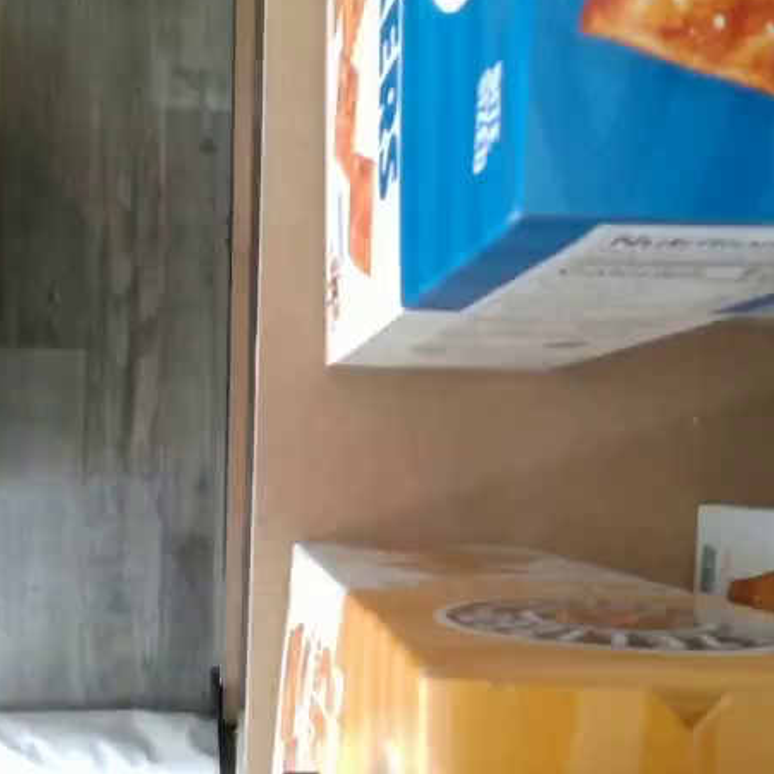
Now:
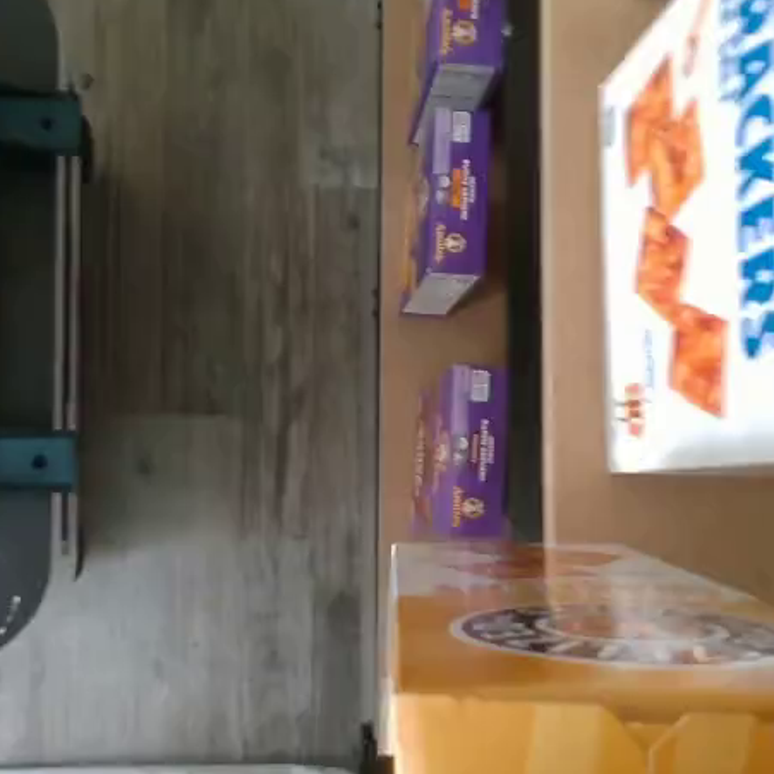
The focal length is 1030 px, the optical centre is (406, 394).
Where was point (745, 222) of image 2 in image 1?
[383, 37]
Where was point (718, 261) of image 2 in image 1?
[370, 94]
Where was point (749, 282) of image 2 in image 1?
[383, 109]
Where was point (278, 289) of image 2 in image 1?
[127, 215]
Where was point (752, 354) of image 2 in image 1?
[383, 194]
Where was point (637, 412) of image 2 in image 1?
[336, 291]
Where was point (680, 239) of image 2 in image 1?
[354, 77]
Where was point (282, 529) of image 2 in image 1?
[129, 469]
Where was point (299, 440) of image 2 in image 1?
[148, 375]
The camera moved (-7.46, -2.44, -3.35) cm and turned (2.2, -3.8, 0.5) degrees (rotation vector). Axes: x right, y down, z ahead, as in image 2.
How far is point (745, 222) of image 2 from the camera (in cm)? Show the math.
Same point in image 1: (383, 37)
Lens distortion: small
Without the rotation = (383, 37) rotated by (-2.2, 3.8, -0.5) degrees = (448, 80)
Parallax in x = 448 − 745 = -297 px
Pixels from centre = 448 − 406 = 42 px
Depth = (focal length × move right − pixels from centre × move ahead) ÷ parallax = (1030 × (-7.46) − 42 × (-3.35)) ÷ (-297) = (-7683.8 − (-140.7)) ÷ (-297) = -7543.1 ÷ (-297) = 25.4 cm
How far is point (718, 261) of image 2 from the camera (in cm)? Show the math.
Same point in image 1: (370, 94)
Lens distortion: small
Without the rotation = (370, 94) rotated by (-2.2, 3.8, -0.5) degrees = (436, 137)
Parallax in x = 436 − 718 = -282 px
Pixels from centre = 436 − 406 = 30 px
Depth = (focal length × move right − pixels from centre × move ahead) ÷ parallax = (1030 × (-7.46) − 30 × (-3.35)) ÷ (-282) = (-7683.8 − (-100.5)) ÷ (-282) = -7583.3 ÷ (-282) = 26.9 cm
